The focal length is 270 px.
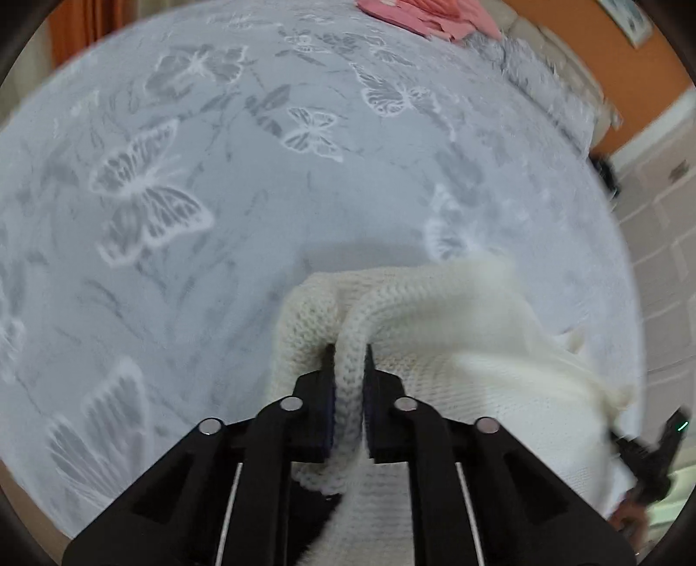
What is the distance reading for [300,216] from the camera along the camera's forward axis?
6.49 inches

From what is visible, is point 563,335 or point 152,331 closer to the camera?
point 152,331

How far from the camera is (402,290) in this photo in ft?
0.406

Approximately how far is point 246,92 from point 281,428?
0.261m

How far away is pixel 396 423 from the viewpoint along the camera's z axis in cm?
7.1

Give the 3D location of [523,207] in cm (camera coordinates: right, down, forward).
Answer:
(23.5, -10.1, 29.1)

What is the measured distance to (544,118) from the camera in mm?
755

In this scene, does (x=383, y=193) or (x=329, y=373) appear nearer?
(x=329, y=373)

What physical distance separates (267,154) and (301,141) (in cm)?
3.3

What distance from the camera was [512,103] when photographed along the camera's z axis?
0.573 meters

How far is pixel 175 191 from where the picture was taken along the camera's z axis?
139mm

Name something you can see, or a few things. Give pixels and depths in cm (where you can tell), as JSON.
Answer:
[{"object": "bed", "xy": [218, 218], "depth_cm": 14.5}, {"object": "sweater", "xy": [457, 348]}]

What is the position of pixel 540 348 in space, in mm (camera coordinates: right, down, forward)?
(187, 63, 204)

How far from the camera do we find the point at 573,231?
36.6cm

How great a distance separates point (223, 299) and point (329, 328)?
0.062 m

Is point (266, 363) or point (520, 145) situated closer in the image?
point (266, 363)

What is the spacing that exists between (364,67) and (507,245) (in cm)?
30.0

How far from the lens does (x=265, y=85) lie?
20.1 cm
